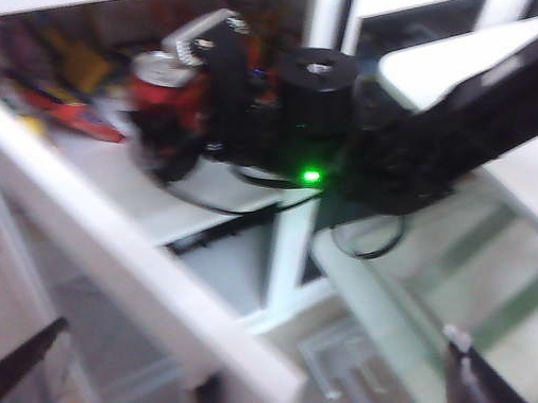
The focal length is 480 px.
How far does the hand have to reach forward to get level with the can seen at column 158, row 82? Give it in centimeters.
approximately 32 cm
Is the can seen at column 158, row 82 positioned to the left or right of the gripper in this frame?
left
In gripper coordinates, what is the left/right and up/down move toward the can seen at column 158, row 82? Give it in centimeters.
12 cm left, 7 cm down
